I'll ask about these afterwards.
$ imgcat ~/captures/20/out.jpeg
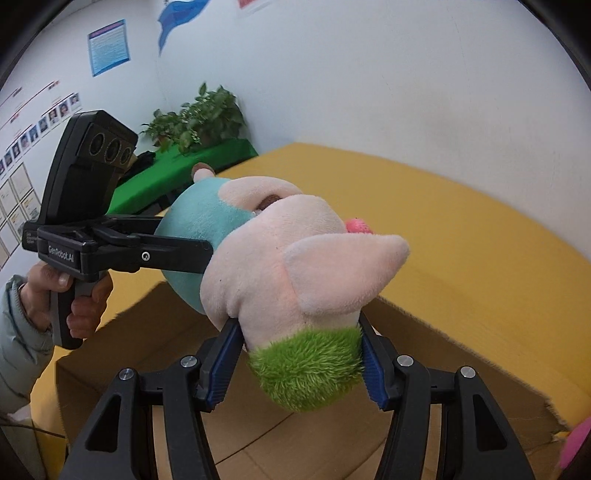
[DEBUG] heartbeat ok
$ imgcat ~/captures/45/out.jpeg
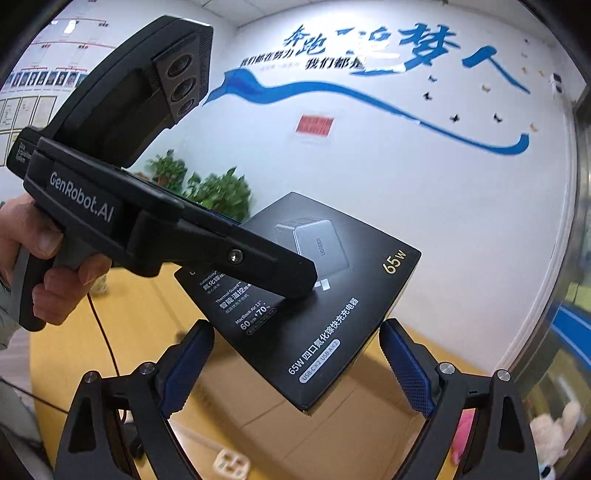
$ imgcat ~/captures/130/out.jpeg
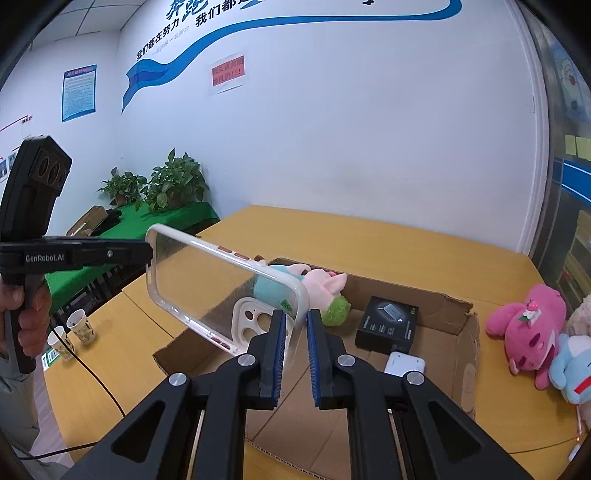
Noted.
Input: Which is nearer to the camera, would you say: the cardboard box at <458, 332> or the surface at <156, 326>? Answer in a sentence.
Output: The nearer one is the cardboard box at <458, 332>.
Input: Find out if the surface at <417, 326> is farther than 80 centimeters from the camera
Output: no
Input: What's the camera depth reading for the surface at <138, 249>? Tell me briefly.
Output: Depth: 14.8 centimeters.
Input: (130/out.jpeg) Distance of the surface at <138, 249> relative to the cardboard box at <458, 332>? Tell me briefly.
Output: Approximately 51.9 centimeters.
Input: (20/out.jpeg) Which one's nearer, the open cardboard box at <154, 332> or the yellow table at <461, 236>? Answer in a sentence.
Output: Pretty sure it's the open cardboard box.
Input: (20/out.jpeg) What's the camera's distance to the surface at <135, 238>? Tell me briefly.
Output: Roughly 10.7 centimeters from the viewpoint.
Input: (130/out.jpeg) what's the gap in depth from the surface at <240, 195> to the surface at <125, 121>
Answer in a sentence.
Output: My estimate is 24.2 centimeters.
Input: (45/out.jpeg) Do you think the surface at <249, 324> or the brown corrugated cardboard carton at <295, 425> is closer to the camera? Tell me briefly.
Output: The surface at <249, 324>, by the look of it.
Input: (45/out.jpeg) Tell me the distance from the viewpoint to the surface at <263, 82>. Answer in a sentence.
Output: It's about 138.1 centimeters away.
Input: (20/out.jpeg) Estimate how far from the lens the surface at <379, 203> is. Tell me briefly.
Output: Estimated at 39.1 centimeters.
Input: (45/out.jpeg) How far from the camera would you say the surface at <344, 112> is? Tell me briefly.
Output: 102.3 centimeters from the camera.
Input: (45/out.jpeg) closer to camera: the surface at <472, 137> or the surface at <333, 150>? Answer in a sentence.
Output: The surface at <472, 137> is closer to the camera.
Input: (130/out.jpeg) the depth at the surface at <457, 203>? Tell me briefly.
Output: Roughly 67.0 centimeters.
